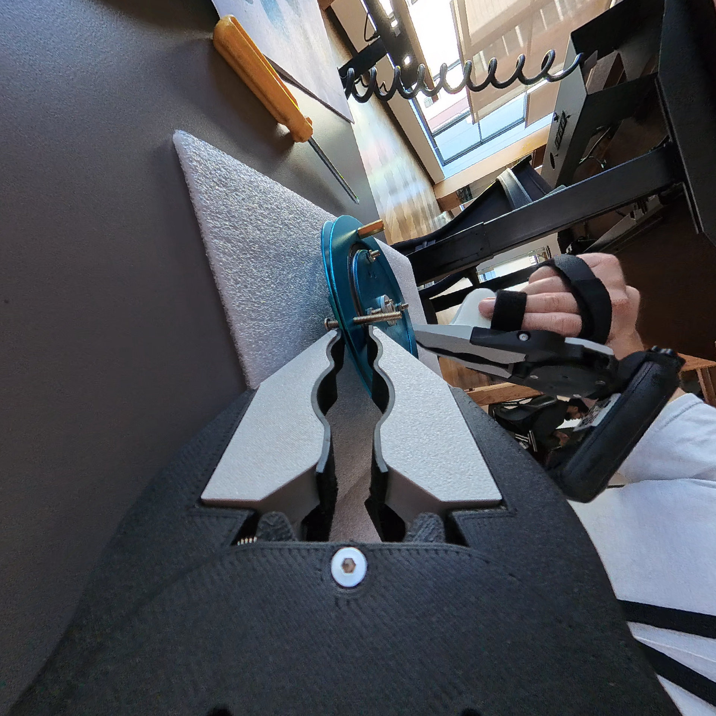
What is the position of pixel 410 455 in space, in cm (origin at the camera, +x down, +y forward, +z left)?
(2.4, 7.3, -1.3)

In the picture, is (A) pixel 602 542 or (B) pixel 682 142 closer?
(A) pixel 602 542

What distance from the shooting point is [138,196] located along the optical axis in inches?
4.03

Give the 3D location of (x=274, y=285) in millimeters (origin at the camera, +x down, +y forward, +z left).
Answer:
(-36, 148, 41)

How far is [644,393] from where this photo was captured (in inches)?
8.04

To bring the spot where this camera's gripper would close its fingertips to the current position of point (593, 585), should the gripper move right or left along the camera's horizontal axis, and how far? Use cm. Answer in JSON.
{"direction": "right", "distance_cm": 4.1}

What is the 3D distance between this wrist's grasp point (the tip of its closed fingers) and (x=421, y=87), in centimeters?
58.6

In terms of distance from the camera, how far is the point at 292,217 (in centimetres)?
17.9

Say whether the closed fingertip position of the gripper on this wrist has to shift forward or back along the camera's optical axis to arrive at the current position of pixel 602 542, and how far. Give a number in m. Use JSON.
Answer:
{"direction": "forward", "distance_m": 0.148}

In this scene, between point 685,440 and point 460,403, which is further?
point 685,440

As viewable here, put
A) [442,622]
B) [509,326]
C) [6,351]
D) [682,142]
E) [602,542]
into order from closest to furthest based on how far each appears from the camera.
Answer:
1. [442,622]
2. [6,351]
3. [509,326]
4. [602,542]
5. [682,142]

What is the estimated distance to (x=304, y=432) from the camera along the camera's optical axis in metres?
0.080

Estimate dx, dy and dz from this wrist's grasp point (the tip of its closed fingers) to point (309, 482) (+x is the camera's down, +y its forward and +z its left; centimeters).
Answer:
(4.3, -8.3, 1.1)

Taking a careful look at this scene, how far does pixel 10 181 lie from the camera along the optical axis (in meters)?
0.075

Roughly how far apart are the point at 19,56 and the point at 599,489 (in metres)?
0.322

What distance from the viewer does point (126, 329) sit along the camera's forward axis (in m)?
0.088

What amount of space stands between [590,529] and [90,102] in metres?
0.479

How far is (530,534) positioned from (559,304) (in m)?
0.217

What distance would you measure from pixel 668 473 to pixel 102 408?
46.9 centimetres

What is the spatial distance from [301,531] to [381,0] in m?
1.854

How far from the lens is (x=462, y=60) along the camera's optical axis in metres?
4.008

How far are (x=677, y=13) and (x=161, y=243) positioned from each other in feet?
2.652

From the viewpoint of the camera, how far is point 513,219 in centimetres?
60.7

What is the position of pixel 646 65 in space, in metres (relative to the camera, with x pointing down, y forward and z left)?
(-0.556, 0.572, -0.549)

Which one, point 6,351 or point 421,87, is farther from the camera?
point 421,87

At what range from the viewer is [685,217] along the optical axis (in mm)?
575

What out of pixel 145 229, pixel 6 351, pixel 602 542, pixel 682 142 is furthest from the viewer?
pixel 682 142
